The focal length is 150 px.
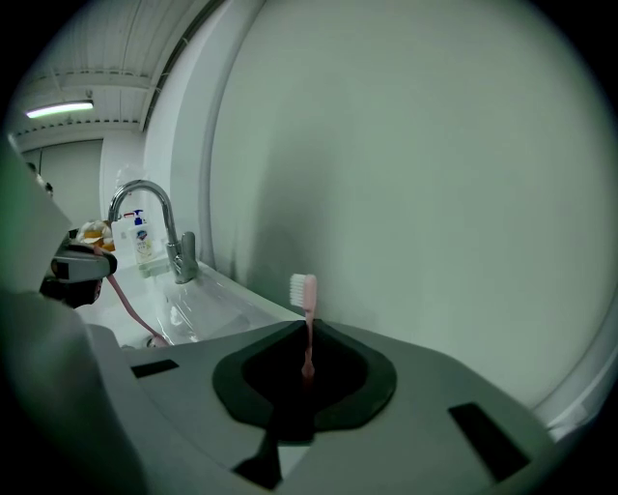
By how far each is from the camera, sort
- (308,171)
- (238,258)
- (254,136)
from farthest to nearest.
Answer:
(238,258) → (254,136) → (308,171)

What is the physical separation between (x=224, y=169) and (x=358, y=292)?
22.08 inches

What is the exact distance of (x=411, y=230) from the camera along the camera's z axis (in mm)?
221

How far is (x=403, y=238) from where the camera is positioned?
231 millimetres

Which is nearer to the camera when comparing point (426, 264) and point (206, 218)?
point (426, 264)

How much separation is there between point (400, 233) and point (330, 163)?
18.7cm

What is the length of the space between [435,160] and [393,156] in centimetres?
7.2

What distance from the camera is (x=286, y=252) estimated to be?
0.364 m

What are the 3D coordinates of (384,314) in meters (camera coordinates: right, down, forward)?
(0.158, 0.141, 0.271)

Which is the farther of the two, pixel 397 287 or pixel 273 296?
pixel 273 296

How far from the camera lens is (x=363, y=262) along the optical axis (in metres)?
0.274

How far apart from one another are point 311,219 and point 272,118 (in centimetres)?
29.6

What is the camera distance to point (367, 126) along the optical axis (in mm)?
213

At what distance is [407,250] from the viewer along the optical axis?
0.231 m

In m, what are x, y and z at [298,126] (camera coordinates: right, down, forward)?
(-0.025, -0.277, 0.276)

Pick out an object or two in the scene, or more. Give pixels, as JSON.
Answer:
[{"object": "pink toothbrush", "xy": [307, 301]}]

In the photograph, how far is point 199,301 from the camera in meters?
0.275

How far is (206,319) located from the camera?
0.239 m
